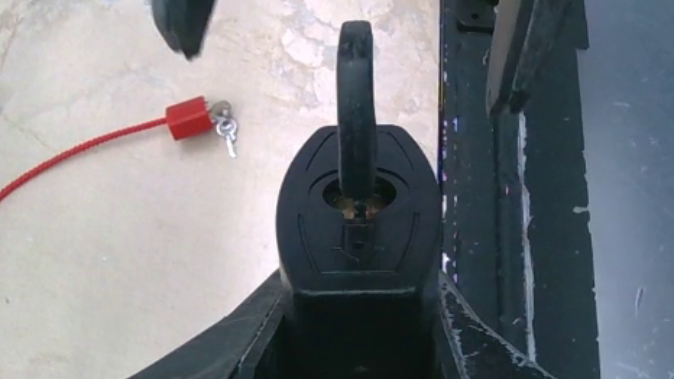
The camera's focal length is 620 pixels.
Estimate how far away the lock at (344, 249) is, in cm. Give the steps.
Real size ≈ 2.6 cm
Edges: (278, 249), (438, 249)
Size in pixels = 438 - 278 = 160 px
Distance = focal length × real size / size in pixels = 620 × 2.6 / 160 = 10.1 cm
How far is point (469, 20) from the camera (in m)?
0.528
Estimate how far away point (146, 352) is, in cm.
42.1
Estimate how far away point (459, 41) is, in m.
0.528
